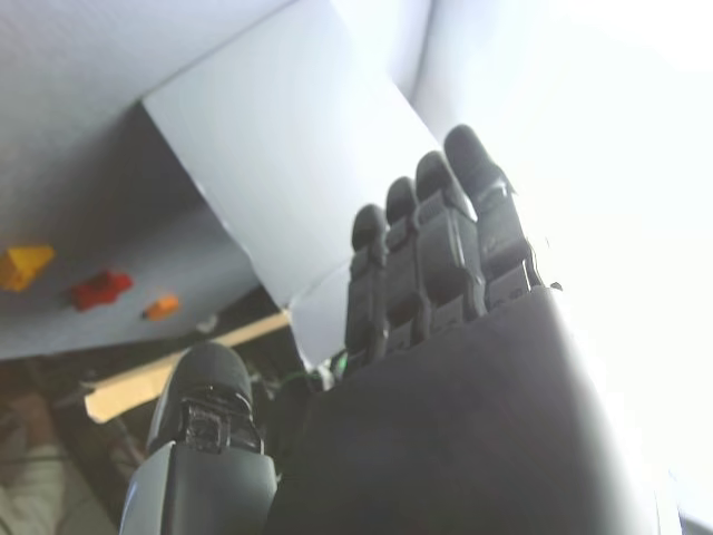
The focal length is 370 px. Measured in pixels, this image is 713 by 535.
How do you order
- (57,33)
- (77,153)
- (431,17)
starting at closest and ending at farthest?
1. (57,33)
2. (77,153)
3. (431,17)

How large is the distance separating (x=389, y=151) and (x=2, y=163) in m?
0.233

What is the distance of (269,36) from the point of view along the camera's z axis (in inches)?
9.38

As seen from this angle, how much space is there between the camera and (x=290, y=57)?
0.780 ft

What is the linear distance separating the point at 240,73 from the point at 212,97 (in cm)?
2.4

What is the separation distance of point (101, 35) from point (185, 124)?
58 millimetres

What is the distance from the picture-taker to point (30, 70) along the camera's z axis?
0.586 feet

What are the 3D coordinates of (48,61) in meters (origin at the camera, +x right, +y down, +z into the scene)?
(-0.169, -0.113, 0.180)

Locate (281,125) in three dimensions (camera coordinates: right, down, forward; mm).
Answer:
(-64, -101, 234)

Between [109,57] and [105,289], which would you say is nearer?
[109,57]

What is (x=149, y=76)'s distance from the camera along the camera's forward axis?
0.737 feet

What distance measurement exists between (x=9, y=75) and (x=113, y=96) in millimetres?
53

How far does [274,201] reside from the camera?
0.752ft

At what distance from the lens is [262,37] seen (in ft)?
0.781

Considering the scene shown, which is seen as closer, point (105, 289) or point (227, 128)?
point (227, 128)

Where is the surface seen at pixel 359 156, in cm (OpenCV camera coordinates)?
(-1.4, -8.1, 23.3)

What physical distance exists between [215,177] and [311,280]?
0.089 m

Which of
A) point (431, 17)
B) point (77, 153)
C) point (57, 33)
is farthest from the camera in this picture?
point (431, 17)

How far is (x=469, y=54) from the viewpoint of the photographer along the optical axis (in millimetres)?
363

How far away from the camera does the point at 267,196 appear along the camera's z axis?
22.9cm

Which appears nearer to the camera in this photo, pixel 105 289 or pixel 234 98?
pixel 234 98

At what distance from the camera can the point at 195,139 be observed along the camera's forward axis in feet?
0.759
